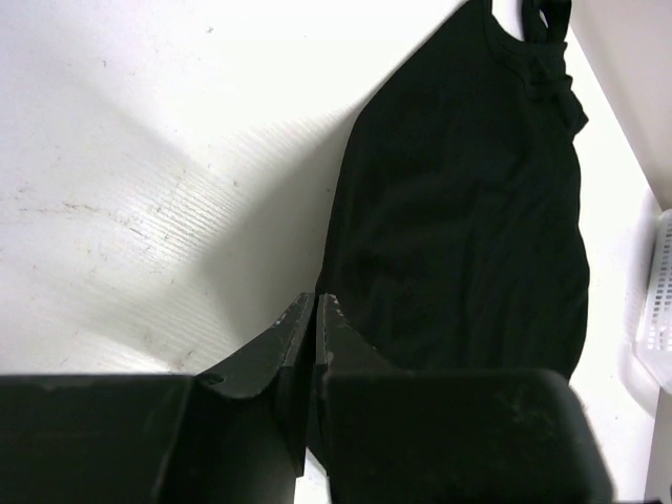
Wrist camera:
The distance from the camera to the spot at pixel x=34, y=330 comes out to 182 mm.
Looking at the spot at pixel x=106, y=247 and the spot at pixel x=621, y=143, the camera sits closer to the spot at pixel x=106, y=247.
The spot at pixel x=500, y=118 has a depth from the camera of 396 mm.
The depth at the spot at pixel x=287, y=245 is 260 mm.
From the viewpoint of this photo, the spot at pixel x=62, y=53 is 188 mm away.
